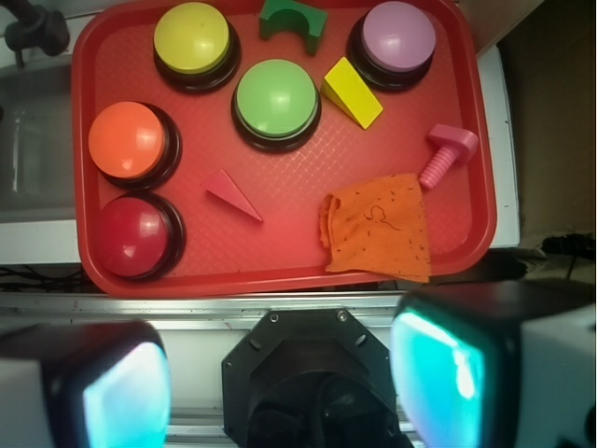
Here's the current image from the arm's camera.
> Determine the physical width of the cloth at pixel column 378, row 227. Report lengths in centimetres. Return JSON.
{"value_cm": 10.2}
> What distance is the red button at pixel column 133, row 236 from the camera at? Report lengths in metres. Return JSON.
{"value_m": 0.261}
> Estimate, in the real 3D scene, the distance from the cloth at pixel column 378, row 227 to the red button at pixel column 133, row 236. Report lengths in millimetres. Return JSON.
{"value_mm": 214}
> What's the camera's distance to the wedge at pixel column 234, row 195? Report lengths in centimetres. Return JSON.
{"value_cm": 27.6}
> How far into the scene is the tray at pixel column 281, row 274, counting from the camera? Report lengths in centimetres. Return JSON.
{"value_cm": 29.1}
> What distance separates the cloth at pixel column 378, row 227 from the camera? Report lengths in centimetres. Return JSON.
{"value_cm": 27.5}
